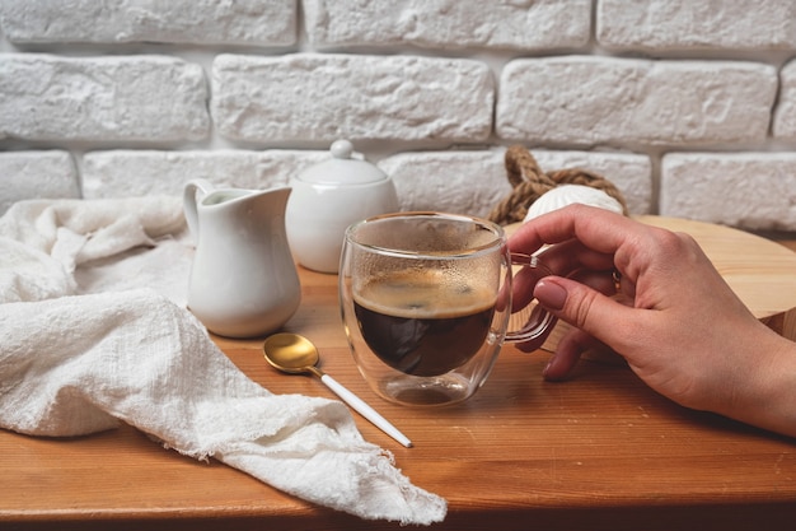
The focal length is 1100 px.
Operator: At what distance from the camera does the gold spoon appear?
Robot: 0.584 meters.
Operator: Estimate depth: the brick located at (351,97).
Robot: 0.757 meters.
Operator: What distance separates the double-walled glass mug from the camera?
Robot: 0.537 meters.
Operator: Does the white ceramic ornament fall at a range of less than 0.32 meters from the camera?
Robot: No.
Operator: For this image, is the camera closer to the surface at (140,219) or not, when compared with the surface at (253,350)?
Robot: No.
